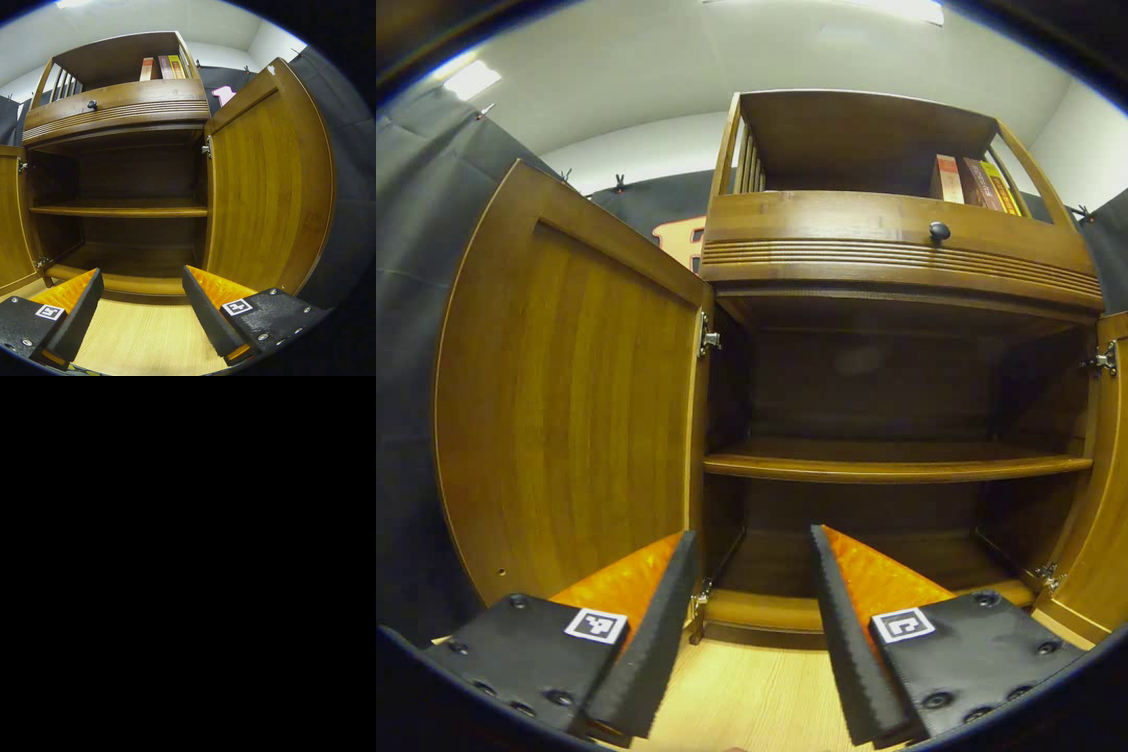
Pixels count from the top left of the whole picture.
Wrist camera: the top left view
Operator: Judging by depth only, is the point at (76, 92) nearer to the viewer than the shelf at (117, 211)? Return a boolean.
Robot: False
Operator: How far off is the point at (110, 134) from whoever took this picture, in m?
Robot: It's about 0.366m away.
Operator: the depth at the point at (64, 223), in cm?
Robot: 55.5cm or so.
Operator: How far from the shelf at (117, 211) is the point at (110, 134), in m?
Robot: Around 0.229m, point to point.
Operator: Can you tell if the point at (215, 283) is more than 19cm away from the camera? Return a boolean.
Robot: False
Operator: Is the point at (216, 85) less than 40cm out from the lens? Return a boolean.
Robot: False
